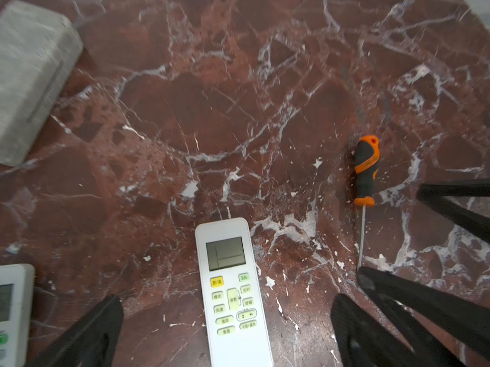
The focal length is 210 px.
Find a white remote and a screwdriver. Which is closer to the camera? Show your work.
White remote: at (236, 327), depth ≈ 19.4 cm
Screwdriver: at (368, 148), depth ≈ 25.0 cm
Compare the depths: 19.4 < 25.0
Closer to the camera: white remote
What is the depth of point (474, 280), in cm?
24.9
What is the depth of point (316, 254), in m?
0.23
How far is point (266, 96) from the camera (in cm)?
27.9
